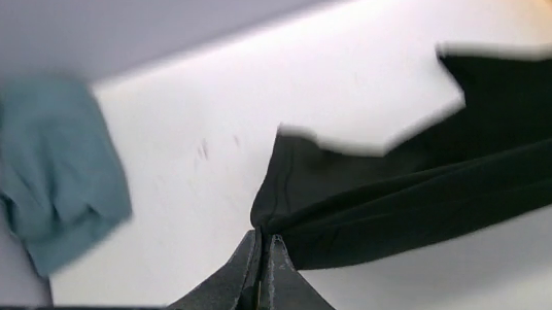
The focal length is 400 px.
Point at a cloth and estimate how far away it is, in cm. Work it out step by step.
Pixel: (63, 192)
Endpoints: (20, 80), (86, 249)
Size in pixels = sqrt((86 - 20)^2 + (249 - 80)^2) = 181 px
Physical size ≈ 25.5 cm
Distance from the camera = focal length * physical size / size in pixels = 400 * 25.5 / 181 = 56.4 cm
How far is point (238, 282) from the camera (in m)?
0.10
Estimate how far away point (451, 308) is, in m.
0.47
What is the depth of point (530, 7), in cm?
59.5
